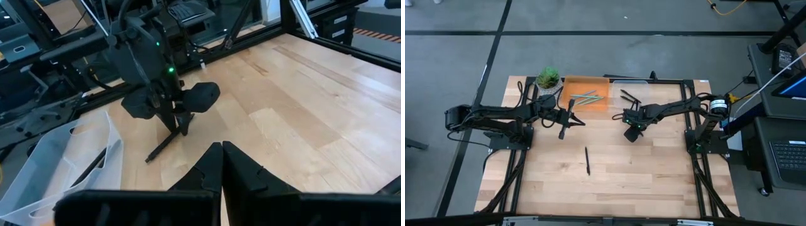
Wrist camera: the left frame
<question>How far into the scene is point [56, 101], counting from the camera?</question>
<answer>About 9.1ft</answer>
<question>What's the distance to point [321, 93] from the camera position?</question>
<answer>About 1.2ft</answer>
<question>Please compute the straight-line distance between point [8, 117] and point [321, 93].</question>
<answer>About 11.3ft</answer>
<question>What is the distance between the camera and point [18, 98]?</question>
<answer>About 8.1ft</answer>
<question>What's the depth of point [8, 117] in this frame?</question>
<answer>About 8.3ft</answer>
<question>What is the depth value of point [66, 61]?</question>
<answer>About 2.8ft</answer>
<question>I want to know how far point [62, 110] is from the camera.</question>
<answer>About 8.5ft</answer>
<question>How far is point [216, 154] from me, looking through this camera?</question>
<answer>About 0.3ft</answer>
